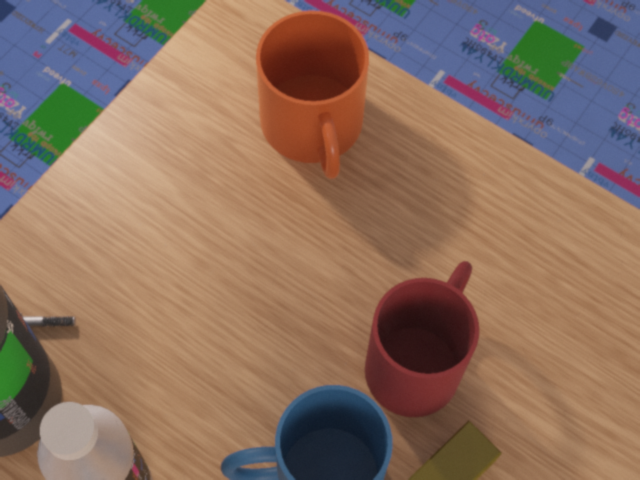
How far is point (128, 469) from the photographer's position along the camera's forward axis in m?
0.634

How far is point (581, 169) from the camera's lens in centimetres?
165.3

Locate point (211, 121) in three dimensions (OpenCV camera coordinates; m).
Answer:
(-0.089, -0.097, 0.856)

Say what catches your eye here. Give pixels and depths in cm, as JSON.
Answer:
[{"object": "bolt", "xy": [50, 321], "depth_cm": 77.0}, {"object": "mug", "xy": [312, 73], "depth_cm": 87.0}]

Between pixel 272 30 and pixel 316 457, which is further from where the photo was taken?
pixel 272 30

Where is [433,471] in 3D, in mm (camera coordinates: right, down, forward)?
(77, 158, 710)

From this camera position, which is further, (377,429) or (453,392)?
(453,392)

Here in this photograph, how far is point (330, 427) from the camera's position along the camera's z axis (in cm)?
74.3

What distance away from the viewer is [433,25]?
1766mm

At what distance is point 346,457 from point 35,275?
27.4 cm

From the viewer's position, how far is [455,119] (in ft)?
2.825

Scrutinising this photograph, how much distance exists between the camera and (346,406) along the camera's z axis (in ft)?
2.260

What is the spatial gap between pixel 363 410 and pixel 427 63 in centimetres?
114.0

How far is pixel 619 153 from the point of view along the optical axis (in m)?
1.666

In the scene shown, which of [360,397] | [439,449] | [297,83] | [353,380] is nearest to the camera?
[360,397]

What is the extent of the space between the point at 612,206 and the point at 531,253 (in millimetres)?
80

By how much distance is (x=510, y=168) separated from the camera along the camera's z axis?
2.764 feet

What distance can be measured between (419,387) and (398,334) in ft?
0.305
